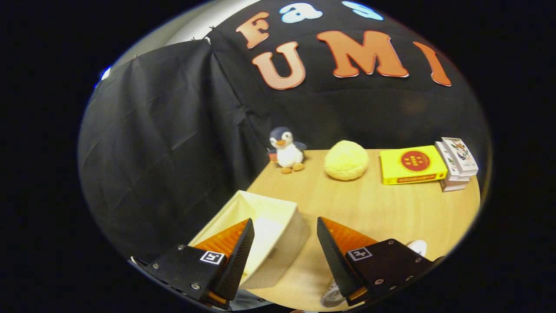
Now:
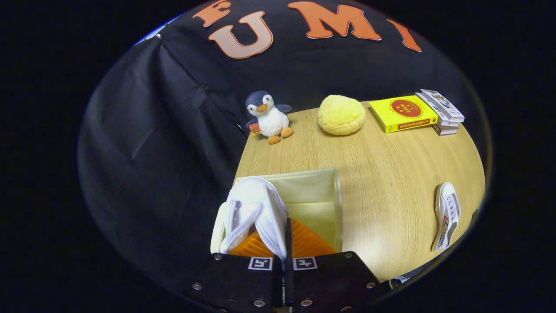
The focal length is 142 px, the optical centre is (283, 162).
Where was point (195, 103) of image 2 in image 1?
[235, 120]
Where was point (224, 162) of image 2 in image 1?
[246, 175]
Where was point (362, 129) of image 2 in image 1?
[363, 177]
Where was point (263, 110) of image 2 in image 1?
[281, 144]
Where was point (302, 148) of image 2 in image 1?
[304, 183]
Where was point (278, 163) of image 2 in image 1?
[280, 190]
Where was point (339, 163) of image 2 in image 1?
[327, 205]
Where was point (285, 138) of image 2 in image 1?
[296, 171]
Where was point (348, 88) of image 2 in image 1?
[367, 133]
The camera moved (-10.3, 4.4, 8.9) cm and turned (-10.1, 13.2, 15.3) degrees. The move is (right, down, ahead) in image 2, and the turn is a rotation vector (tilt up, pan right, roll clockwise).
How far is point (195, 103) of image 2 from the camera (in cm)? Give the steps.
Match in image 1: (235, 120)
Lens distortion: too large to triangulate
Depth ≈ 66.0 cm
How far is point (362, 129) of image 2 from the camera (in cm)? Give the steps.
Match in image 1: (363, 177)
Lens distortion: too large to triangulate
Depth ≈ 44.0 cm
